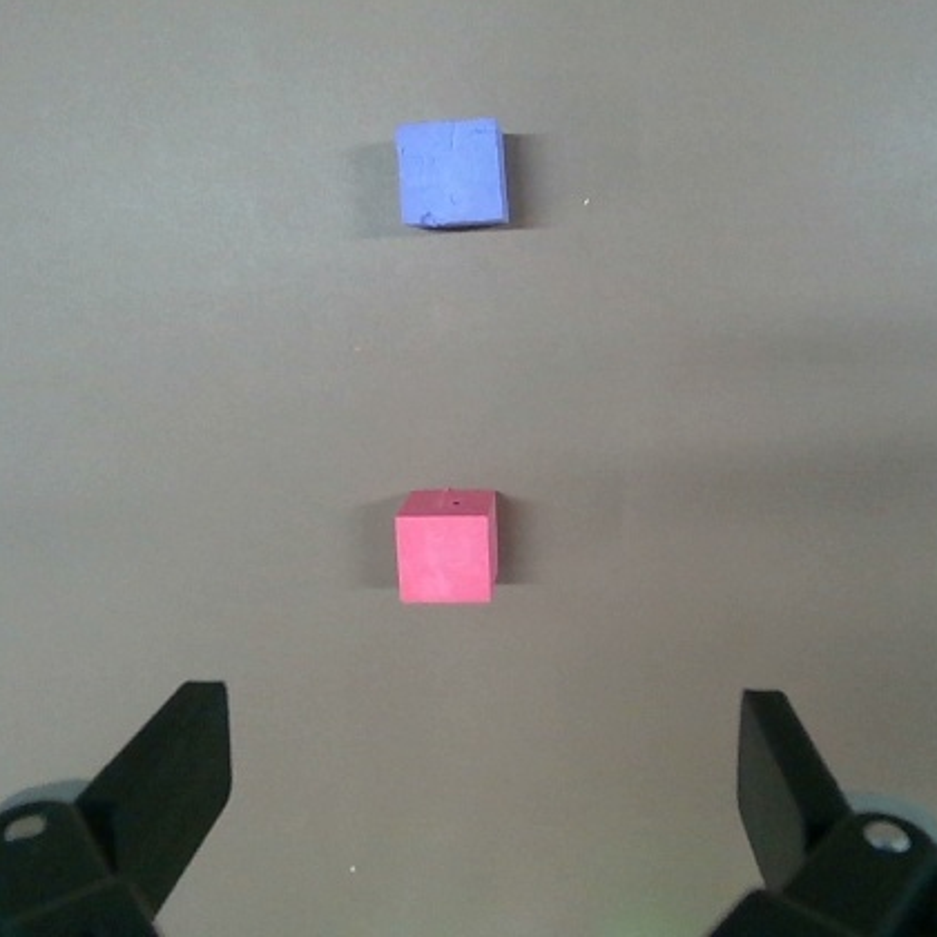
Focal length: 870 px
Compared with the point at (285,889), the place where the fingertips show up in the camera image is higher.
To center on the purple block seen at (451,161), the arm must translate left.
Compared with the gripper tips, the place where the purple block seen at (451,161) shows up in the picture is higher.
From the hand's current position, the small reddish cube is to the left.
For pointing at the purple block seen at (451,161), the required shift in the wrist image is up.
